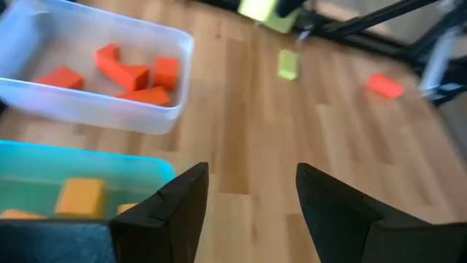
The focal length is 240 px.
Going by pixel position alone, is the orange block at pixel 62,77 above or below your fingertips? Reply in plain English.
In the shot, the orange block at pixel 62,77 is above the fingertips.
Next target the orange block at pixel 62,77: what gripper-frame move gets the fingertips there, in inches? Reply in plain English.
Looks like 8.2 inches to the left, 0.9 inches up and 6.9 inches forward.
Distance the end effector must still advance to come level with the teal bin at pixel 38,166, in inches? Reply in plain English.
Approx. 3.6 inches.
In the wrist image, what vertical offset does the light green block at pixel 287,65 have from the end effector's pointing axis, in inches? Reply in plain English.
Looks like 1.0 inches up.
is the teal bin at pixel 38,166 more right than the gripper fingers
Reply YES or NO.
NO
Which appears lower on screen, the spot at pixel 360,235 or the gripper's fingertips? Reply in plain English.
The spot at pixel 360,235 is lower in the photo.
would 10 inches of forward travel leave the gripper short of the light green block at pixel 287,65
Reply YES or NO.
YES
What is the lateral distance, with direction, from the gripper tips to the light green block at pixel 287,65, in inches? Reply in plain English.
Around 3.3 inches to the right.
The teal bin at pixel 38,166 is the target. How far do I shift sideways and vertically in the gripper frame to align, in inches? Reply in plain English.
To center the teal bin at pixel 38,166 on the tool axis, the gripper moves 7.5 inches to the left and 1.8 inches down.
